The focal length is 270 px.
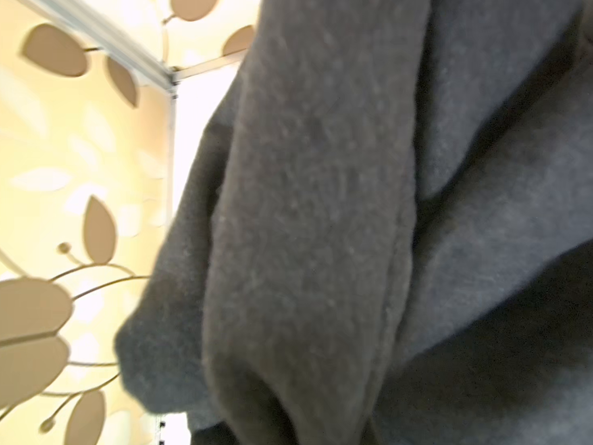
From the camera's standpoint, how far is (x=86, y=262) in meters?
0.476

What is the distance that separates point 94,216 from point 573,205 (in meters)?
0.592

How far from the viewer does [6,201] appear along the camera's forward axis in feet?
1.302

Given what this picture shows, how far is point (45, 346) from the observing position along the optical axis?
41.9cm

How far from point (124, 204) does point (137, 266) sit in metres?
0.113

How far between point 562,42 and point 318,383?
0.293ft

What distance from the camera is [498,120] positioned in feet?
0.196

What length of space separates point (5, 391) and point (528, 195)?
1.861 ft

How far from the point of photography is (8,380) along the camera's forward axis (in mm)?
383

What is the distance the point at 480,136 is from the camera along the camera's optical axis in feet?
0.201

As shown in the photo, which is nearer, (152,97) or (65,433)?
(65,433)

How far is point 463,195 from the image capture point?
60 mm

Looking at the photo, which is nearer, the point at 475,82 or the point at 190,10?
the point at 475,82

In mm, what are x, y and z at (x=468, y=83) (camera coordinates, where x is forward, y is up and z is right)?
(57, 29, 39)

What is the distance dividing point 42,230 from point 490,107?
552 mm

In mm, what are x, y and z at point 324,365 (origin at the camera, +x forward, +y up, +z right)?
(59, -30, 6)

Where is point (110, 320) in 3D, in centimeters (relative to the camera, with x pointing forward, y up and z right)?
(50.1, -15.8, -31.9)

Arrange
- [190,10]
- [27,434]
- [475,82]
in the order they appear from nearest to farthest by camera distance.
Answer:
[475,82]
[27,434]
[190,10]

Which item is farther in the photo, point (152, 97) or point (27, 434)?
point (152, 97)

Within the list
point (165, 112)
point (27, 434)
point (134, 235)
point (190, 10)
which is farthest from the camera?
point (165, 112)

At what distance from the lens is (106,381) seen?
486 millimetres

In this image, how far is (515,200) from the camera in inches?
2.17

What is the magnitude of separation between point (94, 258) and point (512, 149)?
581 millimetres
